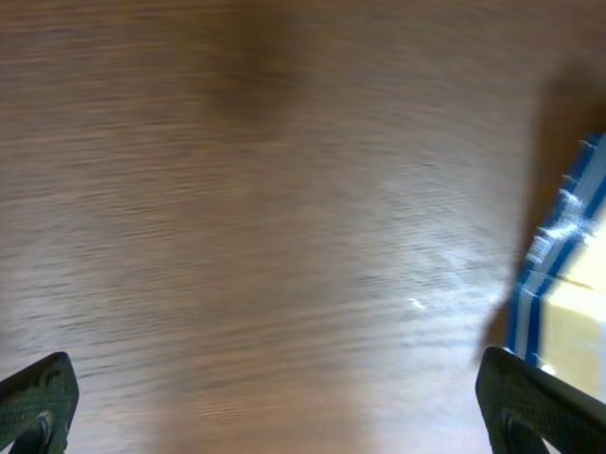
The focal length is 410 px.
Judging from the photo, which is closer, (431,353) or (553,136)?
(553,136)

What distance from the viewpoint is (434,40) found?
0.118m

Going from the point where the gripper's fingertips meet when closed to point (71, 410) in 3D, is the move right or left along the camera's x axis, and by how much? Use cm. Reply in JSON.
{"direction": "left", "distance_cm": 4.7}

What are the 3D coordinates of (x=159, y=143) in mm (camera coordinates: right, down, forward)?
(-43, -25, 121)

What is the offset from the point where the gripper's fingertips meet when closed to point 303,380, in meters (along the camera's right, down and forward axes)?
(0.006, 0.035, 0.089)

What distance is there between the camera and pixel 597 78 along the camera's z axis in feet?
0.431

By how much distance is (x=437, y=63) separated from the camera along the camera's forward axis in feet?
0.399

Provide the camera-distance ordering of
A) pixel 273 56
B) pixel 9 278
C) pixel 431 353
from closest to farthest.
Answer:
1. pixel 273 56
2. pixel 9 278
3. pixel 431 353

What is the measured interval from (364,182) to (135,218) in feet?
0.251

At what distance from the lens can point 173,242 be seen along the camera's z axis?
0.139 m

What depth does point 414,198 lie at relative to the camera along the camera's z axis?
0.472ft

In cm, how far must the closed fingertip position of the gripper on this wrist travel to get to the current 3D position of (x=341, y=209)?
6.5

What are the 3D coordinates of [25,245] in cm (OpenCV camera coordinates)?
(-9.3, 0.6, 13.1)

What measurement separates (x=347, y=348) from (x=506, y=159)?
9.7 centimetres

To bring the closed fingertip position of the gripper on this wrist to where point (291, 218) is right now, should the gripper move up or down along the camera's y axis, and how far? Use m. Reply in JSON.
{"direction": "up", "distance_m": 0.037}

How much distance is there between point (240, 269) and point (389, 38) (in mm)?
89

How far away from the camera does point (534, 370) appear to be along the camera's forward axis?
8.1cm

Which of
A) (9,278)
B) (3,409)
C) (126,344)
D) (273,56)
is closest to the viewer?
(3,409)

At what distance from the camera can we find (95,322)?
15.1 cm

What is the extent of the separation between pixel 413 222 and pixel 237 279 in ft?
0.219

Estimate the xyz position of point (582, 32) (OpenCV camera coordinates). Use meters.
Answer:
(0.082, -0.057, 0.123)

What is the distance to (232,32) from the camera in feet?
0.358

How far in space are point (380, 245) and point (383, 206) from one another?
0.016m

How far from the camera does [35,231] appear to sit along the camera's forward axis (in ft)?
0.424

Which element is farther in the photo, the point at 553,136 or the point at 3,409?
the point at 553,136

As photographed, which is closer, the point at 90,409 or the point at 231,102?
the point at 231,102

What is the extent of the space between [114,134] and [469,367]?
0.593ft
